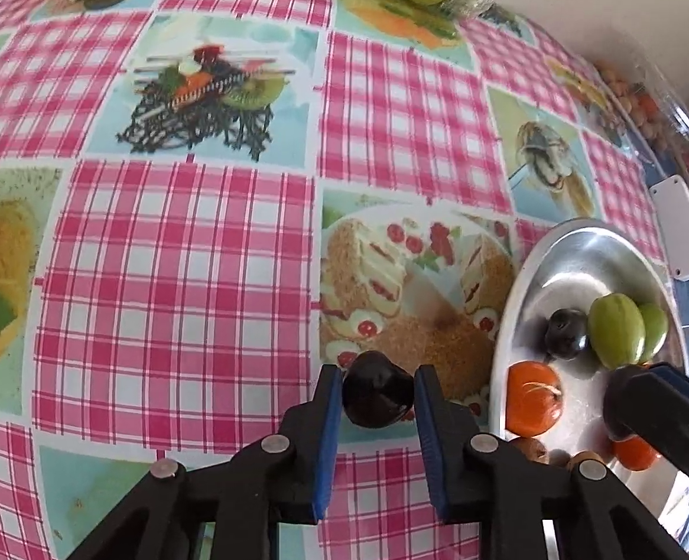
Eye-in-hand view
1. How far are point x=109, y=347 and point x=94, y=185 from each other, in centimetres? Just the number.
7.5
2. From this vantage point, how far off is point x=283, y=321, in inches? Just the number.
5.9
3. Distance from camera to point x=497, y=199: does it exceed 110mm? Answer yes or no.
yes
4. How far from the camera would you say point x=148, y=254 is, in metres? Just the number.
0.138
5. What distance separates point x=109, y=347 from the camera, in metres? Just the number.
0.123
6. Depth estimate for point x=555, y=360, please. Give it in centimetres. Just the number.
18.6
